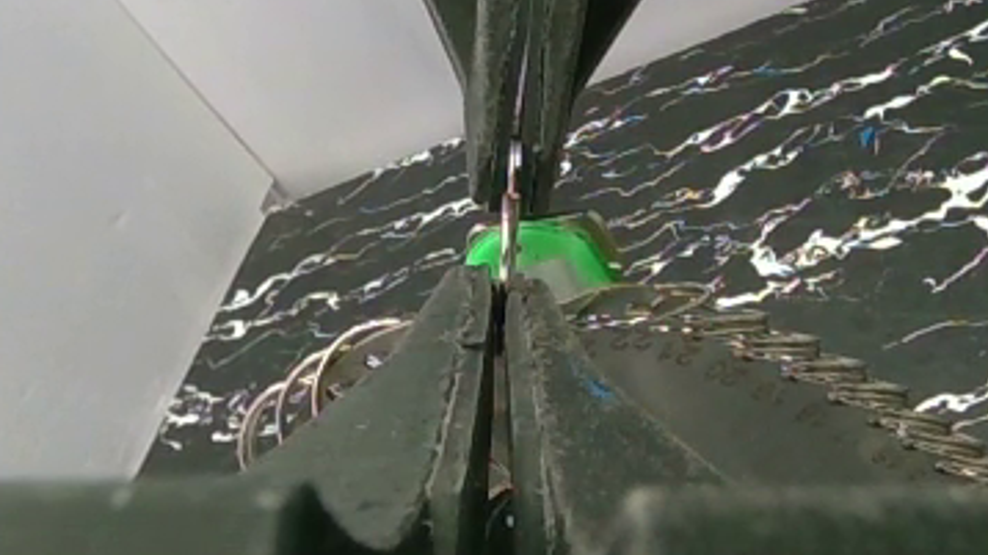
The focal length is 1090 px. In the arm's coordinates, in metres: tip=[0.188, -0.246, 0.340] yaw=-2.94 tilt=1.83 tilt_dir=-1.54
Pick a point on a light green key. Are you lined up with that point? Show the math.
Light green key: pixel (539, 244)
Spot straight below the gripper: (498, 295)
Error right in the picture ~ 0.006 m
Error up in the picture ~ 0.009 m
Picture right, in the arm's axes = (cos(yaw), sin(yaw)) = (cos(-2.94), sin(-2.94)) = (-0.980, -0.200)
Picture up, in the arm's axes = (-sin(yaw), cos(yaw)) = (0.200, -0.980)
Move = error right * picture right + error up * picture up = 0.006 * (-0.980, -0.200) + 0.009 * (0.200, -0.980) = (-0.004, -0.010) m
Goal = tip + move = (0.188, -0.246) + (-0.004, -0.010) = (0.184, -0.256) m
Length of the move = sqrt((-0.004)**2 + (-0.010)**2) = 0.011 m
Lined up (within 0.02 m)? 0.011 < 0.02, so yes
